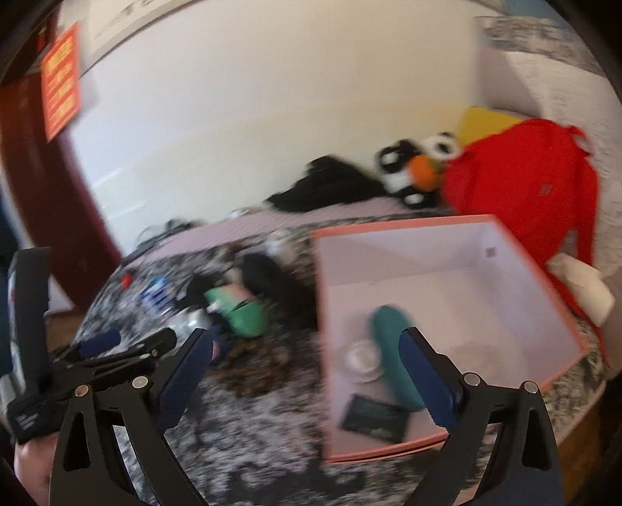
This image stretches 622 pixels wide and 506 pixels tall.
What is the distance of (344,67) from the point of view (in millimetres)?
573

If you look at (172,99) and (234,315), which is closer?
(234,315)

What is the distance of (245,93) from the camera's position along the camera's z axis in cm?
61.8

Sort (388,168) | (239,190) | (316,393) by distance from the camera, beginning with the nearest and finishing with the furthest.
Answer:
(316,393)
(388,168)
(239,190)

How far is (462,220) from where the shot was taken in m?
0.369

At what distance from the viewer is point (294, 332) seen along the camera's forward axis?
40.7 cm

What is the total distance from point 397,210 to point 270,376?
576 millimetres

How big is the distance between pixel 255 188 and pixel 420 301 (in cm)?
68.0

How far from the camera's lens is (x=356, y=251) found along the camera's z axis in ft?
1.356

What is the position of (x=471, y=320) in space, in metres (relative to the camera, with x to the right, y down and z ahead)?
(0.285, 0.097, 0.334)

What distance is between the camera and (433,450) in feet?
0.671

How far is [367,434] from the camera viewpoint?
24.6cm

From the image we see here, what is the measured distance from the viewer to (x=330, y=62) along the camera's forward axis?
0.564 m

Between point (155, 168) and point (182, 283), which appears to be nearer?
point (182, 283)

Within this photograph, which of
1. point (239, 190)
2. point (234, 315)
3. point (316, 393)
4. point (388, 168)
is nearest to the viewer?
point (316, 393)

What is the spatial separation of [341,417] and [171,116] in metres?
0.955

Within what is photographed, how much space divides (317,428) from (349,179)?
711 mm

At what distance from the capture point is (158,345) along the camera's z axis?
16.5cm

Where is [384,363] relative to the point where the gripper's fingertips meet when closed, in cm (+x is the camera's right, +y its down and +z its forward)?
(10.5, 9.9, 16.6)

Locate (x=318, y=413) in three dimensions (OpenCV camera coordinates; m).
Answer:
(0.017, 0.208, 0.287)

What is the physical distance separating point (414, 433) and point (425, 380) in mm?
246

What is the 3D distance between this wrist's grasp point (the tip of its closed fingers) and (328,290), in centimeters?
33.2

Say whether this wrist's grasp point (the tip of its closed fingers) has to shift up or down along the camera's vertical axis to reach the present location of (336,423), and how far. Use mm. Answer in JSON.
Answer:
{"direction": "down", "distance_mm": 176}

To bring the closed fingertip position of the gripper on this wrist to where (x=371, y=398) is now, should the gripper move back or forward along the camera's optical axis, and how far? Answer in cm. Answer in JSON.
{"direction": "forward", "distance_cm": 15.5}

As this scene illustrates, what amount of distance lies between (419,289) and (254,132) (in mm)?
688

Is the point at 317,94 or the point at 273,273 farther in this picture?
the point at 317,94

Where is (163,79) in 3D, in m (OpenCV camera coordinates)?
(-0.491, -0.634, 0.534)
